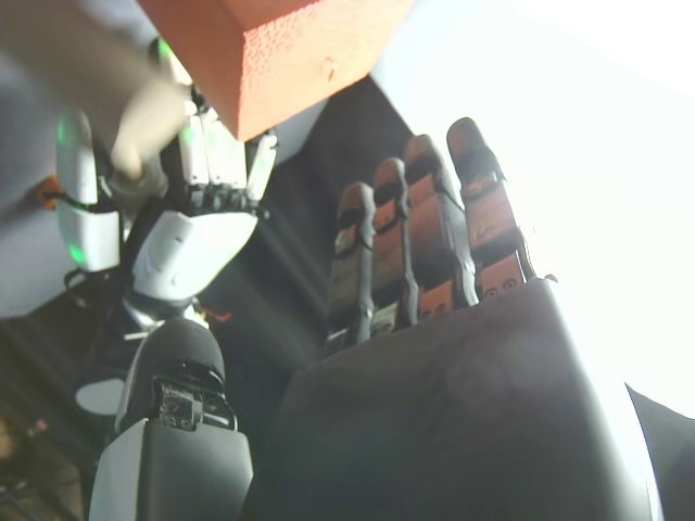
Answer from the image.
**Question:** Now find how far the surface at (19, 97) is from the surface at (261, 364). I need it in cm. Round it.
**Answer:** 78 cm

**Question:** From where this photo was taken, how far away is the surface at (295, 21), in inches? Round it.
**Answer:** 5 in

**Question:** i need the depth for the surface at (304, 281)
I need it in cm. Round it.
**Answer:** 92 cm

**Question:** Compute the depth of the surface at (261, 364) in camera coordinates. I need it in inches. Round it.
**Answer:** 36 in

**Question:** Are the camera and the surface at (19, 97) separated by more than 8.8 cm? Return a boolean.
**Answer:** true

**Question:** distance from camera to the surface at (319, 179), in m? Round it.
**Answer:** 0.86 m

